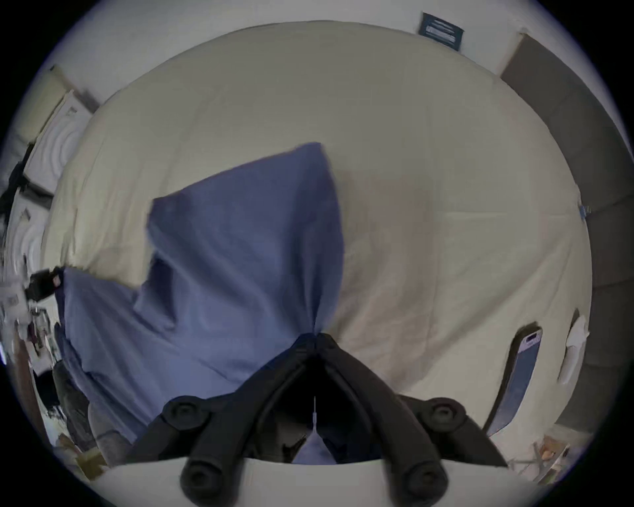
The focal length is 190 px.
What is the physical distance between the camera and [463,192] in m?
0.142

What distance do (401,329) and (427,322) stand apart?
2.4 centimetres

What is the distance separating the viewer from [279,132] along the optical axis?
15.9 centimetres

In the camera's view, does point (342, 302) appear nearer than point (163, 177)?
Yes

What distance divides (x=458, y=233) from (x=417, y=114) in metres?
0.151

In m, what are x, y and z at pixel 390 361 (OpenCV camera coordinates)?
(0.057, 0.084, 0.123)

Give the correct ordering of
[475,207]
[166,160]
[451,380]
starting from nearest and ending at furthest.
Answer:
[451,380], [475,207], [166,160]

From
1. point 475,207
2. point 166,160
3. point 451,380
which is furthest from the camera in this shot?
point 166,160

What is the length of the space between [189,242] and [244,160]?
9.0cm

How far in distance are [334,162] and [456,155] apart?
0.142 m

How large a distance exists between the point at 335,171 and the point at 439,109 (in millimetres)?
193

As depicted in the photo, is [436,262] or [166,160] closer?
[436,262]

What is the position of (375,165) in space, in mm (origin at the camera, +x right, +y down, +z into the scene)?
(52, -78, 150)

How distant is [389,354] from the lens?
0.408 feet

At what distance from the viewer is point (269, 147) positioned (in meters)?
0.156

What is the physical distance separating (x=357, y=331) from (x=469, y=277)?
0.111m

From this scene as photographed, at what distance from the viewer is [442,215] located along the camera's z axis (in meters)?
0.140

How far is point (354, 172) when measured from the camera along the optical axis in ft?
0.489

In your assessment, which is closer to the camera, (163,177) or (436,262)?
(436,262)

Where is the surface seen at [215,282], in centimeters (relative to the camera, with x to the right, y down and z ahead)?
(-8.2, 2.3, 13.7)

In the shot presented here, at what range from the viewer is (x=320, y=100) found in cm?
16.8

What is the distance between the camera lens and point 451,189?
0.143 meters

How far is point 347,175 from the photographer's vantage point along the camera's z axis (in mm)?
148
